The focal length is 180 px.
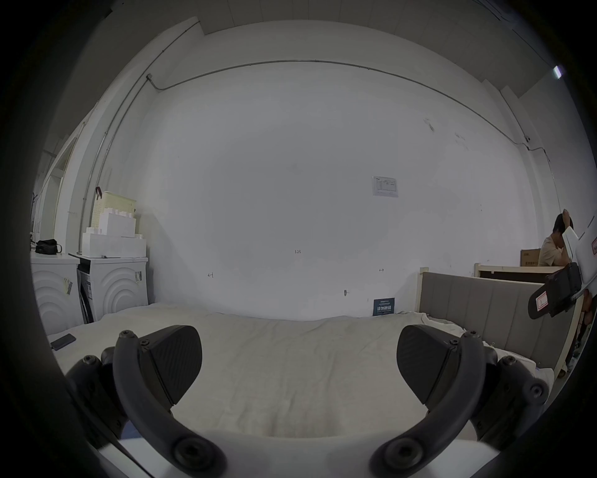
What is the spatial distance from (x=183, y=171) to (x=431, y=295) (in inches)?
84.72

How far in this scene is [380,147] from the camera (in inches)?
49.36

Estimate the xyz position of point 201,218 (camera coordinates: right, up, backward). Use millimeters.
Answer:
(-748, 158, -1221)

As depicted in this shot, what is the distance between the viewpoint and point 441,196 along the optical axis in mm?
1214

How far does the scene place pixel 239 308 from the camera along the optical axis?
1.16m

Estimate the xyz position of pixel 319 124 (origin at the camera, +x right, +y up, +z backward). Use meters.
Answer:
(0.172, 0.961, -1.273)

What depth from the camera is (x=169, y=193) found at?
1.25 metres

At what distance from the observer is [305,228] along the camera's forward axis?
3.958 ft

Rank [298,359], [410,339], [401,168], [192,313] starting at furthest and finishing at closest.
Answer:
[401,168] > [192,313] > [298,359] > [410,339]

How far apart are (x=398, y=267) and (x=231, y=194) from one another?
1361 mm

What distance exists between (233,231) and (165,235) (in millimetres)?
661

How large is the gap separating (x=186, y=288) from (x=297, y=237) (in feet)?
3.17

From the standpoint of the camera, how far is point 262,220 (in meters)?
1.21

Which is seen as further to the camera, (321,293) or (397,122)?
(397,122)

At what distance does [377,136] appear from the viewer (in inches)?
49.74

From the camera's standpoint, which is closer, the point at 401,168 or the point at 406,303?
the point at 406,303

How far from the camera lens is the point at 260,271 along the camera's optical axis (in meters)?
1.18

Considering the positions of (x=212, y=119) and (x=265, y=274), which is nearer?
(x=265, y=274)

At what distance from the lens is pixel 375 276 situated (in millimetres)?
1172

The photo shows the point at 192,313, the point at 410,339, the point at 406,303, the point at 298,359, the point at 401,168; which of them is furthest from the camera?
the point at 401,168

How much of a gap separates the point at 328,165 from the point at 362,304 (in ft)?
3.45

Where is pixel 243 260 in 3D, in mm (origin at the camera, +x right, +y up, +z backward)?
(-387, -147, -1192)

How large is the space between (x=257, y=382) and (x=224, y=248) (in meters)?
0.95
